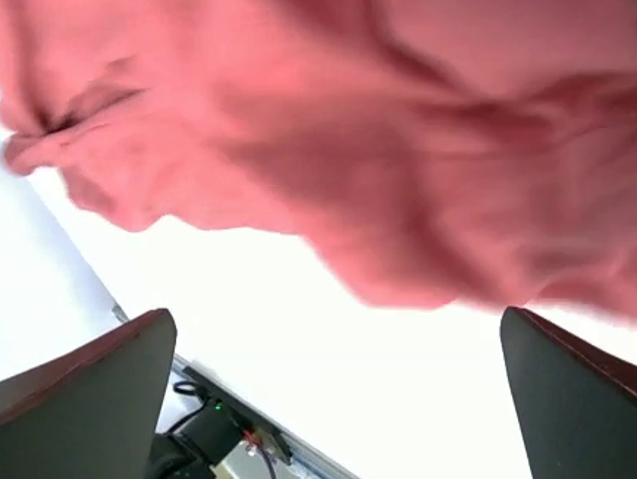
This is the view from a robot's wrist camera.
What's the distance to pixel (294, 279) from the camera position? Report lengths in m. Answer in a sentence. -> From the lens, pixel (294, 279) is about 0.367 m away.
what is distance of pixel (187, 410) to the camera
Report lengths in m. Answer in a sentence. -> Relative to the camera, pixel (187, 410) sits at a depth of 0.774 m.
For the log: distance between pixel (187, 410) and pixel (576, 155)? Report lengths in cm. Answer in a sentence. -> The distance of pixel (187, 410) from pixel (576, 155) is about 71.8 cm.
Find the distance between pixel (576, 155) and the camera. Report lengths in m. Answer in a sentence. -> Pixel (576, 155) sits 0.150 m from the camera.
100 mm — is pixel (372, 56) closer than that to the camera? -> no
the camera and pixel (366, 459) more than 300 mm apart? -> yes
